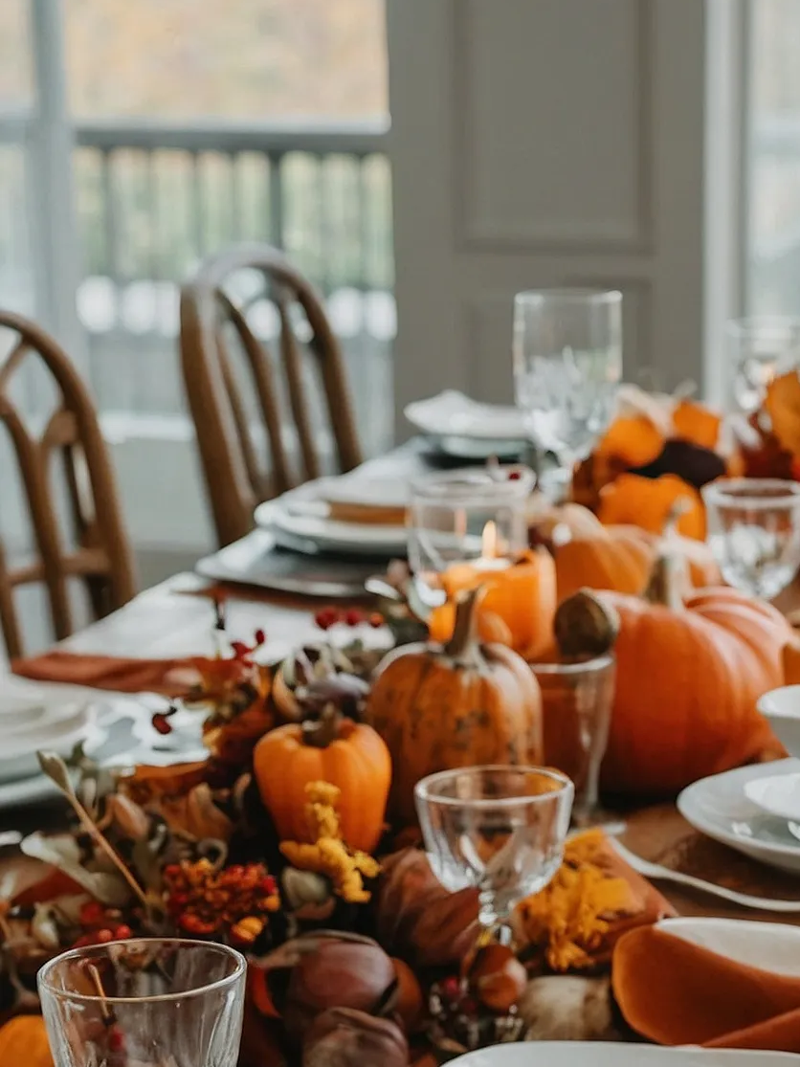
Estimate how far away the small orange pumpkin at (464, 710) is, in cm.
116.2
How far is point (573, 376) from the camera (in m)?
1.899
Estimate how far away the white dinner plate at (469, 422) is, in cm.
244.3
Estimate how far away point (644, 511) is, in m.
1.853
